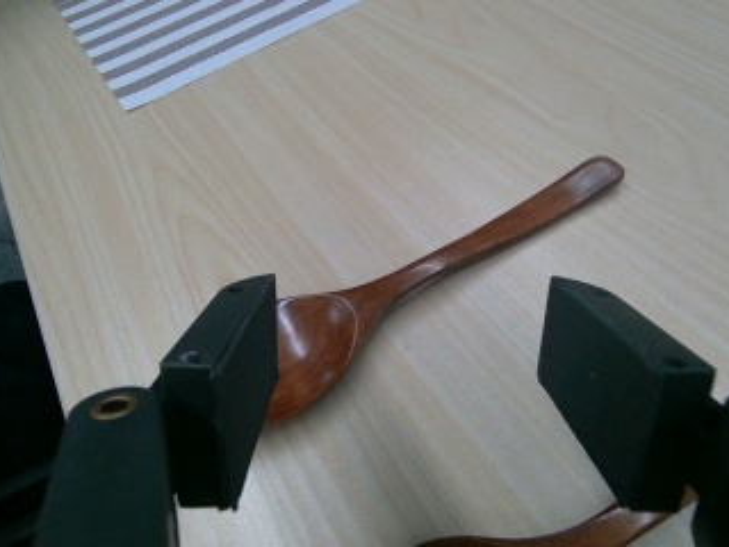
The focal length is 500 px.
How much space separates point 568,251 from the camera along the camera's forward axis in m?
0.18

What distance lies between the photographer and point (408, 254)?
0.616ft

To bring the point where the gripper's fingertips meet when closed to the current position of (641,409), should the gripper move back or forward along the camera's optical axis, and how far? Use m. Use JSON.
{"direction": "back", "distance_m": 0.041}

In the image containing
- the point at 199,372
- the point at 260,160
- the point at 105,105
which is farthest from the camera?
the point at 105,105

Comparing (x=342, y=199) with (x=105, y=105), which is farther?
(x=105, y=105)

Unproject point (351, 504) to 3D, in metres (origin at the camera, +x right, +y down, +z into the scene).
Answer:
(-0.004, 0.066, 0.141)

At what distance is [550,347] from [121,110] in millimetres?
256

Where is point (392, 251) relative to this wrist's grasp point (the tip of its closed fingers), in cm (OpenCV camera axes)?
(0.3, -1.5, 7.7)

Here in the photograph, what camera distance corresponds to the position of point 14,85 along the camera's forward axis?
29.5 centimetres

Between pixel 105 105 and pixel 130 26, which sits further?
pixel 130 26

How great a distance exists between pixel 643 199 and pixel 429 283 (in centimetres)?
9.0

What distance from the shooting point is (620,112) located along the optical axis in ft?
0.71

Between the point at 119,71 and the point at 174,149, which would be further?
the point at 119,71

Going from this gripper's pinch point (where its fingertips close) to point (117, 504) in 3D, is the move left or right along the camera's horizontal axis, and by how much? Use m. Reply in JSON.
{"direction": "left", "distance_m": 0.034}

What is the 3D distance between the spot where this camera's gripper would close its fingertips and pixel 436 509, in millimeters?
66

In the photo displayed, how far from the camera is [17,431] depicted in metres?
0.25

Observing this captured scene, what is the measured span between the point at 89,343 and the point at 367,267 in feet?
0.35

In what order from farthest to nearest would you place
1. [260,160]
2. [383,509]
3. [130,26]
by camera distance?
[130,26] → [260,160] → [383,509]

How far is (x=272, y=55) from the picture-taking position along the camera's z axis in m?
0.28

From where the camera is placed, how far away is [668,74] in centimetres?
22.8

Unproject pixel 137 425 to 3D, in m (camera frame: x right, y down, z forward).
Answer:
(-0.029, 0.019, 0.063)

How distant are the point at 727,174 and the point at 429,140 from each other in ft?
0.39

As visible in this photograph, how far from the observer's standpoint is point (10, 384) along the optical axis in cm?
26.4

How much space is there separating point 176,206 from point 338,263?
8.2 centimetres

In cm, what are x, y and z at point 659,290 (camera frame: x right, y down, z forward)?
(10.0, 0.6, 16.7)

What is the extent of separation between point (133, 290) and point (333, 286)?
8.0 cm

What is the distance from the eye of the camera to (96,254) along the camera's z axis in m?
0.21
